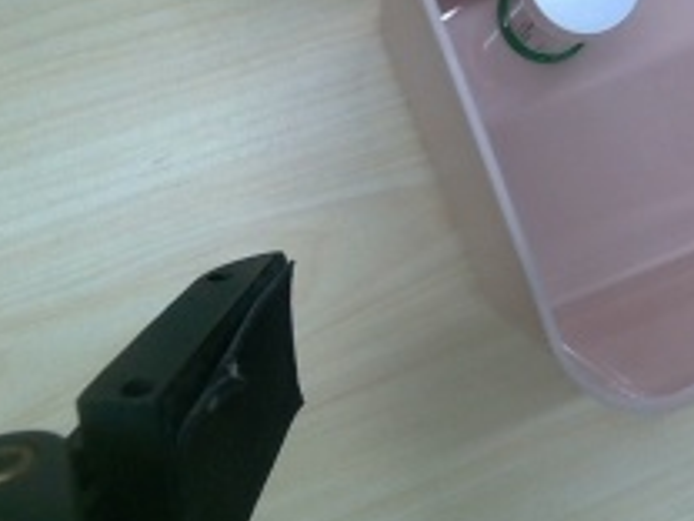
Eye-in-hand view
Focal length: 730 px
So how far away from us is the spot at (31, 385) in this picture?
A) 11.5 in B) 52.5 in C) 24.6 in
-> A) 11.5 in
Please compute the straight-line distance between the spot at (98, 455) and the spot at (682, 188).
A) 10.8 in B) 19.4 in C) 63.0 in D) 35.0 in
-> A) 10.8 in
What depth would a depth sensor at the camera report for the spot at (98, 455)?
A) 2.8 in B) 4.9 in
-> A) 2.8 in
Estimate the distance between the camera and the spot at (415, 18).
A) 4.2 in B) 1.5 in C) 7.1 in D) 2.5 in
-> C) 7.1 in
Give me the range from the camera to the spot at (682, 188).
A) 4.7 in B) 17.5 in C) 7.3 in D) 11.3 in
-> D) 11.3 in
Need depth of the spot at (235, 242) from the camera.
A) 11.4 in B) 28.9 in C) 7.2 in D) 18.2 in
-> A) 11.4 in
